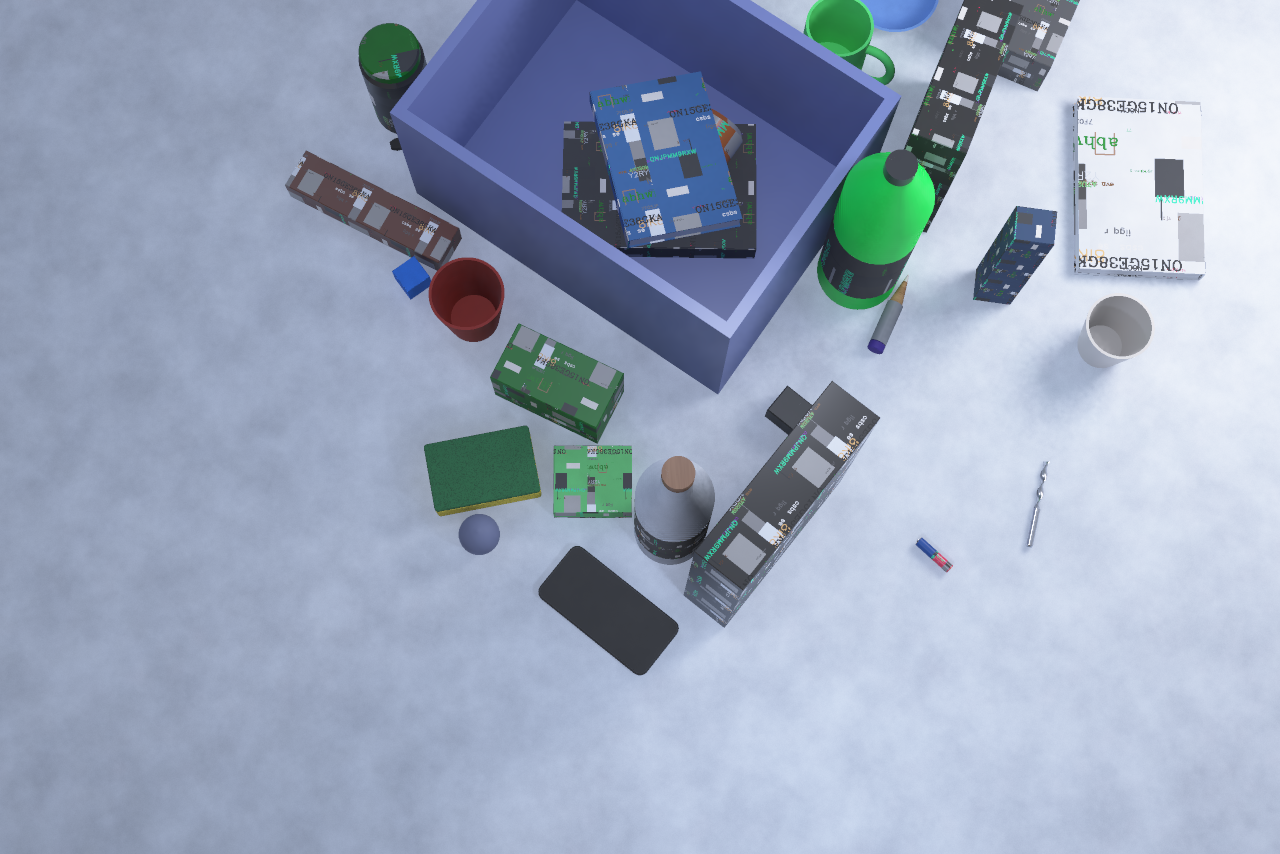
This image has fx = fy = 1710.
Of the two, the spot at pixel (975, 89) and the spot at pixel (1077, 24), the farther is the spot at pixel (1077, 24).
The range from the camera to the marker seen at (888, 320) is 1.84 metres.
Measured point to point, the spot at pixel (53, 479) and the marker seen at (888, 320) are 0.90 metres apart.
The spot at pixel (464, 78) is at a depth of 1.76 metres.
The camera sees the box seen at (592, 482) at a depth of 1.78 metres.
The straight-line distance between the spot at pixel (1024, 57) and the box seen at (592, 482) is 0.66 metres.
